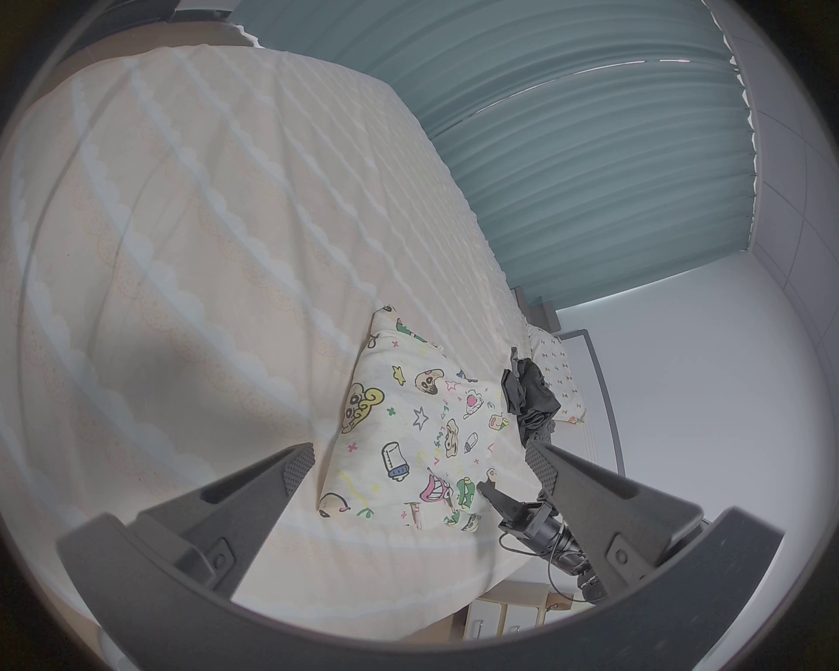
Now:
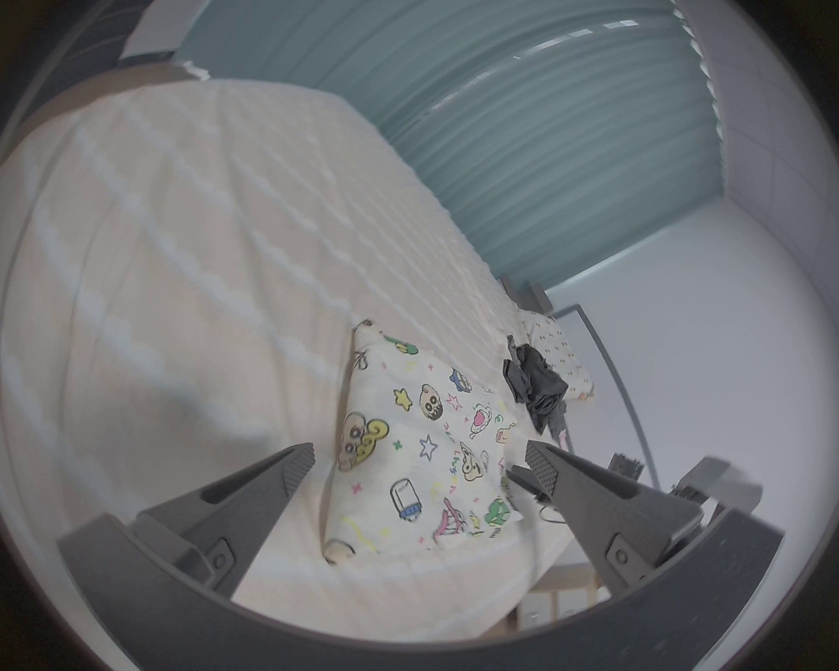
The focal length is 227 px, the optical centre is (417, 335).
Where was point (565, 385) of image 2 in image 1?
[558, 406]
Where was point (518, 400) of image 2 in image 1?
[510, 410]
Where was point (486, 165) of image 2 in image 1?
[520, 177]
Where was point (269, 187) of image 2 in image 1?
[317, 167]
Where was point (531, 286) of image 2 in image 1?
[543, 303]
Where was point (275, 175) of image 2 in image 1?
[324, 156]
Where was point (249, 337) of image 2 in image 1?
[285, 304]
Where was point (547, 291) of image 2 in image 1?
[558, 311]
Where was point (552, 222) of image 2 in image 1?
[574, 244]
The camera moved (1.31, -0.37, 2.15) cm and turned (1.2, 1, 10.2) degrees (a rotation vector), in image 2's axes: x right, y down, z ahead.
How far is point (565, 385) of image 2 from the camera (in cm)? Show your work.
Match in image 1: (558, 406)
Lens distortion: too large to triangulate
Depth ~ 65.2 cm
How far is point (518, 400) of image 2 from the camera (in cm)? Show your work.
Match in image 1: (510, 410)
Lens distortion: small
Corrected for the turn = (510, 410) rotated by (-1.2, -1, -10.2) degrees = (518, 397)
Parallax in y = 397 - 400 = -3 px, too small to triangulate
Depth ~ 60.1 cm
